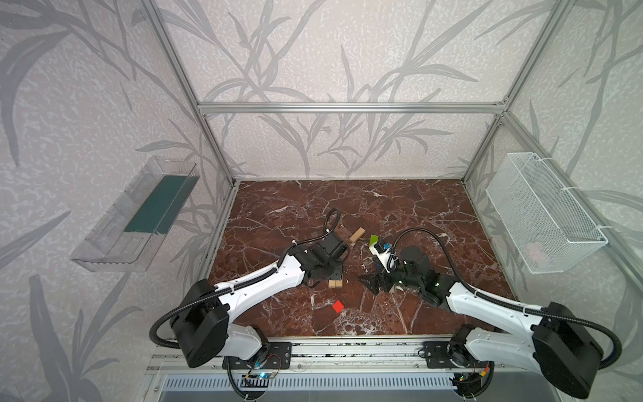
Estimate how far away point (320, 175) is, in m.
1.270
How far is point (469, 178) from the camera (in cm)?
124.6
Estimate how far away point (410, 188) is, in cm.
120.7
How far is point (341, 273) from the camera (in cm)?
73.1
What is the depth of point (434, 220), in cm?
108.9
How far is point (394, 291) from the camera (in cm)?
88.5
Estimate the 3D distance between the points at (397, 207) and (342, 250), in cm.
55.2
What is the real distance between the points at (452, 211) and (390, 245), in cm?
55.9
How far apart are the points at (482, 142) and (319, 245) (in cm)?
91.7
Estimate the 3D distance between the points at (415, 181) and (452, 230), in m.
0.309
